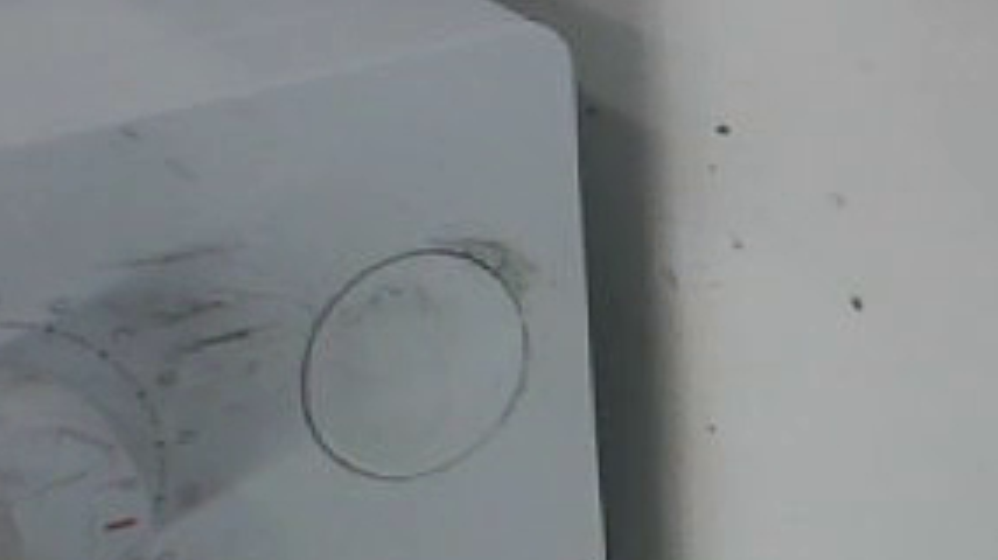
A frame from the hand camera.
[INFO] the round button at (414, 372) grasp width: 3 cm
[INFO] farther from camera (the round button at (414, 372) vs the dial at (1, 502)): The round button
